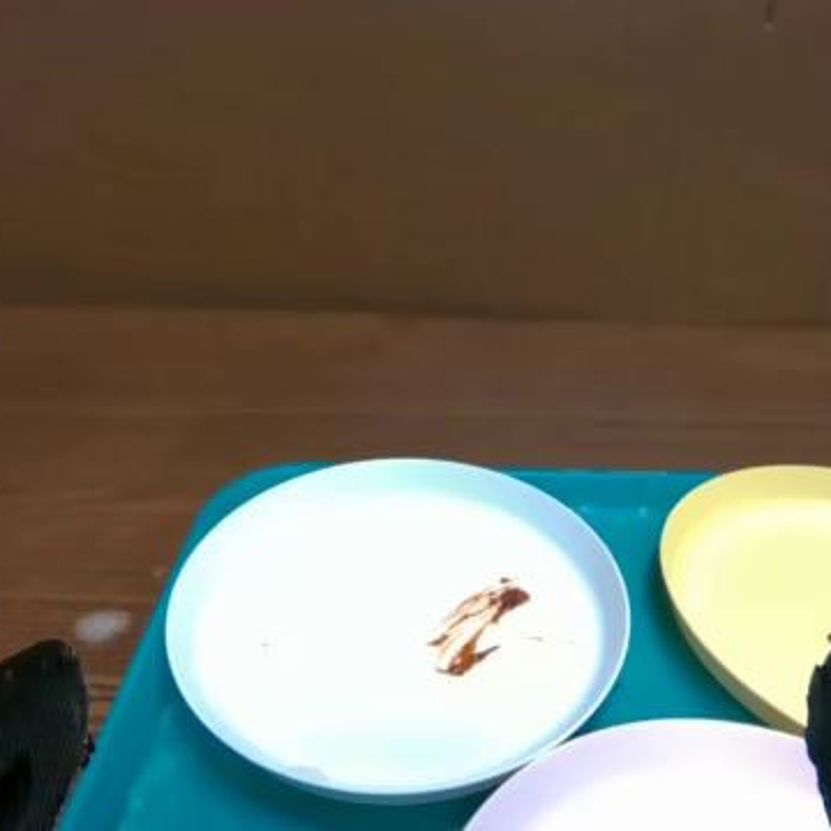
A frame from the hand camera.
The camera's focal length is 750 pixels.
Should the gripper move to the right or to the left in order to line up with the back white plate located at x=395, y=622?
Left
Is the tray located at x=642, y=624 to the left or right of the back white plate located at x=395, y=622 in the image?
Right
